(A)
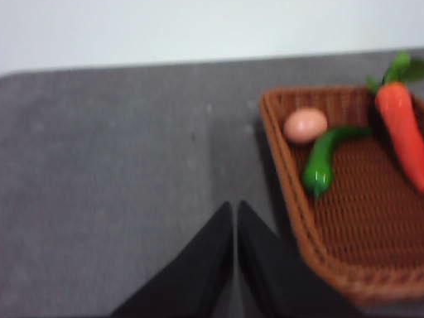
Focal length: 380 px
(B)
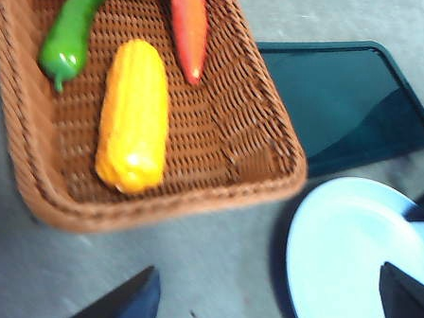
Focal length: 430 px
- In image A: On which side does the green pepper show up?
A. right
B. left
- A.
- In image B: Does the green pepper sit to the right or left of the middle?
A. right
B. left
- B.
